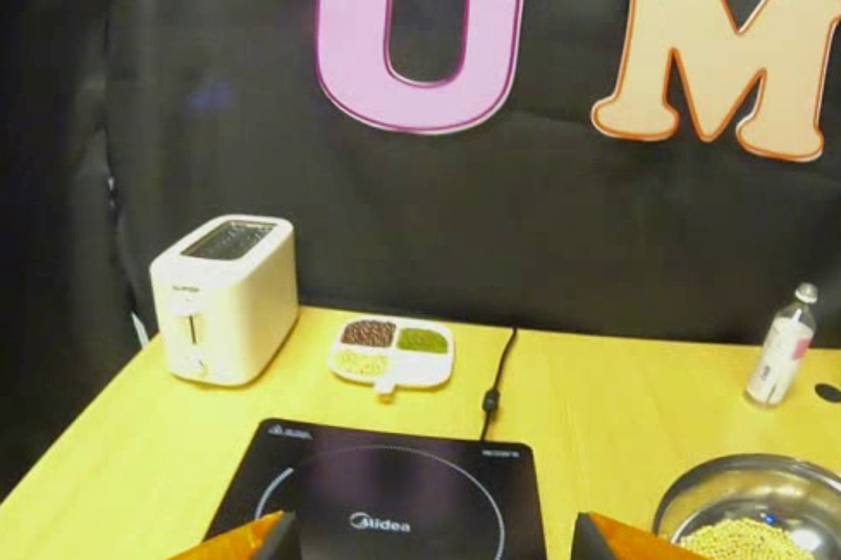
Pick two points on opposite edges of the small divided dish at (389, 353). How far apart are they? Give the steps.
Actual size ≈ 16.6 cm
Edges: (329, 356), (453, 356)
Apparent size = 453 − 329 = 124 px
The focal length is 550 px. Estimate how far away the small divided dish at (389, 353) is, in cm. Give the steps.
Distance from the camera = focal length × actual size / apparent size = 550 × 16.6 / 124 = 73.6 cm
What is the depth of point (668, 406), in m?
0.666
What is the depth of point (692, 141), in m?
0.692
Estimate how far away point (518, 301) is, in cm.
83.1
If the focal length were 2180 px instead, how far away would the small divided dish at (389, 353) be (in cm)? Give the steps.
Distance from the camera = focal length × actual size / apparent size = 2180 × 16.6 / 124 = 291.8 cm
